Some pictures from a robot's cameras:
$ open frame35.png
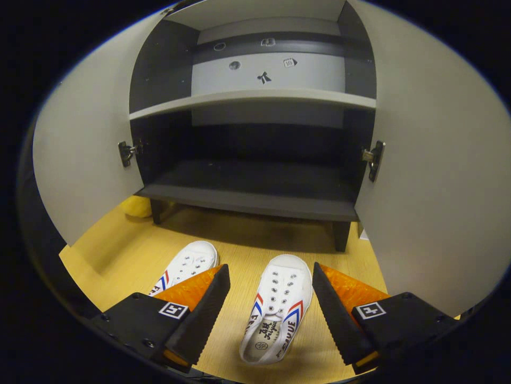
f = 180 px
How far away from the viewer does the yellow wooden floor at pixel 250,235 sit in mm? 349 mm
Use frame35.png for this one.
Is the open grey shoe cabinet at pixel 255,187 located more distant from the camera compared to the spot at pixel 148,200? No
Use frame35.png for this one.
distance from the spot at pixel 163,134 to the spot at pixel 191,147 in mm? 148 mm
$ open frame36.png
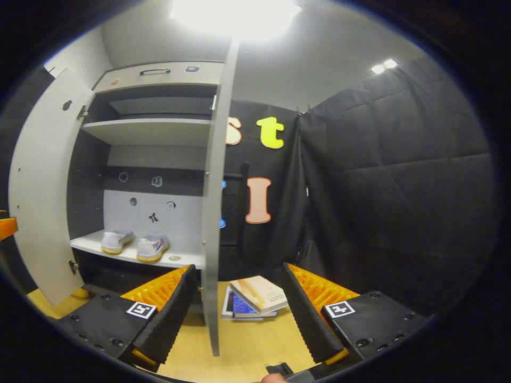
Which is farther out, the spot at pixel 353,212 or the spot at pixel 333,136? The spot at pixel 333,136
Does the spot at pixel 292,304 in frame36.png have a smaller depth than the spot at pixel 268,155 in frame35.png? Yes
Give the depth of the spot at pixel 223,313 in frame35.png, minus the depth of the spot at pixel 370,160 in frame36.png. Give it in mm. -410 mm
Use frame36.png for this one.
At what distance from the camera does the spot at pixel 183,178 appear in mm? 605 mm
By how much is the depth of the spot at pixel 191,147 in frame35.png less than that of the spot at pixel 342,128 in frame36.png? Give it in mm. 247 mm
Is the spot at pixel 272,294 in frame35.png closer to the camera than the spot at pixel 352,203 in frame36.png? Yes
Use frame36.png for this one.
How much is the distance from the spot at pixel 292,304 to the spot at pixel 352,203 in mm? 727 mm
